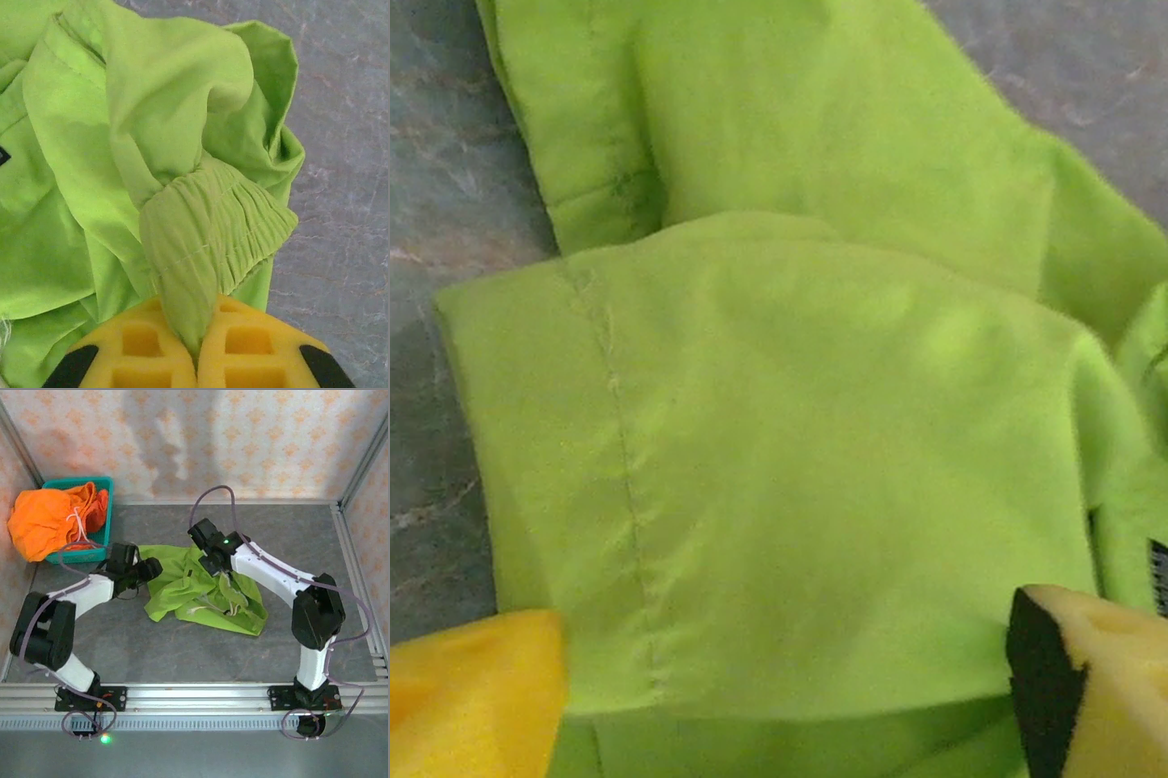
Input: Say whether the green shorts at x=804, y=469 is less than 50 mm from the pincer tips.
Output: yes
